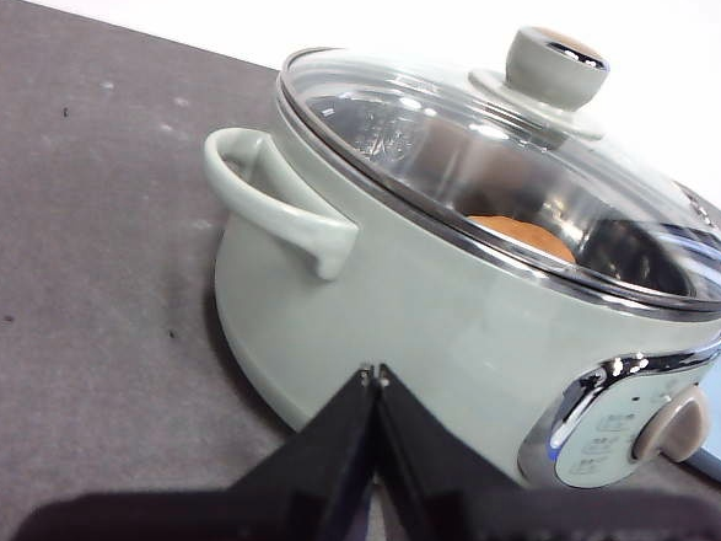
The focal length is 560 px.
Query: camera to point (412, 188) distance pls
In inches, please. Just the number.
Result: 7.2
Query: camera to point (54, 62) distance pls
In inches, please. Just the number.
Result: 20.1
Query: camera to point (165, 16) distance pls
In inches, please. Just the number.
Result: 26.9
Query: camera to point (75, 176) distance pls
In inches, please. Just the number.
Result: 14.7
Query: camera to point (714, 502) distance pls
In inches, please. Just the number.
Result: 13.1
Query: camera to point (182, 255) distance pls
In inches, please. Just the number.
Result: 13.6
